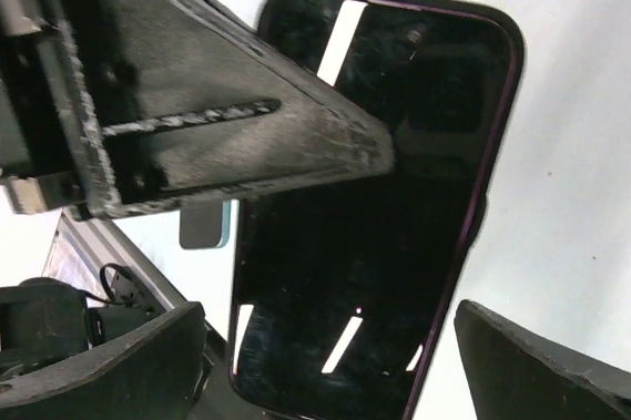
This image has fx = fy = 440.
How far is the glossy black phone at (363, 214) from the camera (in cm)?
14.3
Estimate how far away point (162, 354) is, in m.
0.114
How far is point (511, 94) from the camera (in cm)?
11.9
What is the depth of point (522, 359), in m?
0.098
